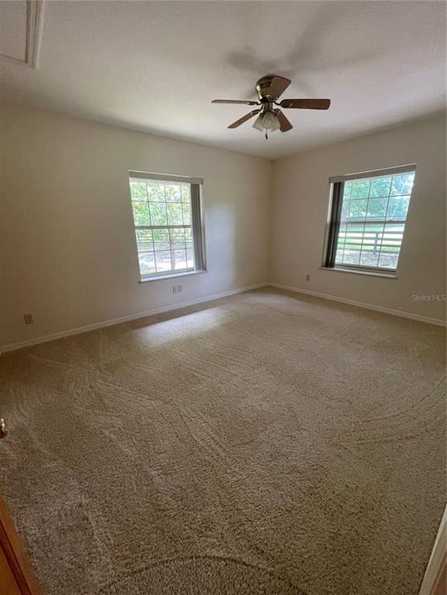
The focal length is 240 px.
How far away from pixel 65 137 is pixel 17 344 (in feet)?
7.71

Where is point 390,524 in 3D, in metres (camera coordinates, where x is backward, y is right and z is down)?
(-1.11, 0.77, 1.04)

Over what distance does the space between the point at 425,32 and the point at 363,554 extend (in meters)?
2.87

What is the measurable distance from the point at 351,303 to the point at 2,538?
432 centimetres

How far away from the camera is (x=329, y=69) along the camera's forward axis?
6.17 feet

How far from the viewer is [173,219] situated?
373cm

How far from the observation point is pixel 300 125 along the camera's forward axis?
293 cm

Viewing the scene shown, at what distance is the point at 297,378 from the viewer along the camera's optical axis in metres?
2.15

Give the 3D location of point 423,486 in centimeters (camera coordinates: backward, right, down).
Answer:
(-126, 105, 99)

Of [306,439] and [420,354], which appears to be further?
[420,354]

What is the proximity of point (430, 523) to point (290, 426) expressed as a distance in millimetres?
745

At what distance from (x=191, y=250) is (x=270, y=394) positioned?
2.79 m

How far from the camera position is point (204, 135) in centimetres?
325

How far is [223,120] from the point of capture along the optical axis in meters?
2.76

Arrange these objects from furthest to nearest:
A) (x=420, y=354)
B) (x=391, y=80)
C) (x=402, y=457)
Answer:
(x=420, y=354) > (x=391, y=80) > (x=402, y=457)

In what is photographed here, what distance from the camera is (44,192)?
2611 mm

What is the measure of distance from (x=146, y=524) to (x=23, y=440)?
1054mm

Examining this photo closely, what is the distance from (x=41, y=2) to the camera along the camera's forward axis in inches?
49.7

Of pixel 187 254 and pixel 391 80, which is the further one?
pixel 187 254

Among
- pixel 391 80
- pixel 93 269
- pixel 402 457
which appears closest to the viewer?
pixel 402 457

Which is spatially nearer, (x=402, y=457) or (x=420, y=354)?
(x=402, y=457)

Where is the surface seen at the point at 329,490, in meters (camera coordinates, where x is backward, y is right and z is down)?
(-1.25, 0.55, 1.00)

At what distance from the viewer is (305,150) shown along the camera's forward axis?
4043 millimetres
